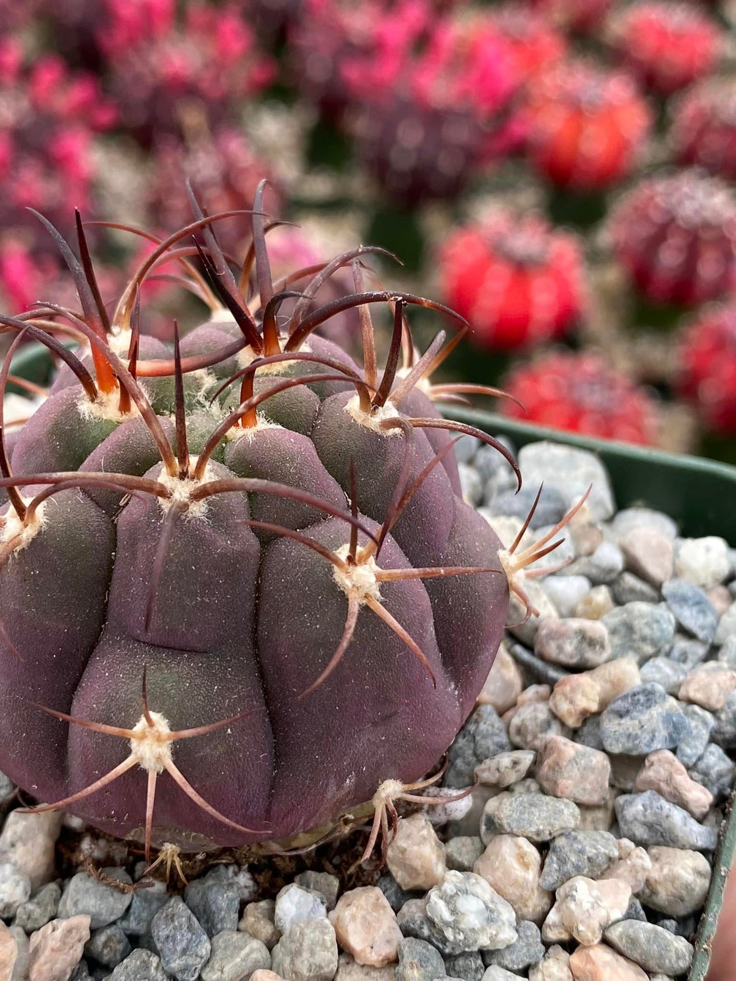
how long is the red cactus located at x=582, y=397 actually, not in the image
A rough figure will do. Approx. 3 centimetres
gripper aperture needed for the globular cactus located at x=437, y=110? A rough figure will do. Approx. 4 centimetres
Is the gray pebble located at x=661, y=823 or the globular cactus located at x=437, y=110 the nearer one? The gray pebble
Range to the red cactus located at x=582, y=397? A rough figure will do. Approx. 29 centimetres
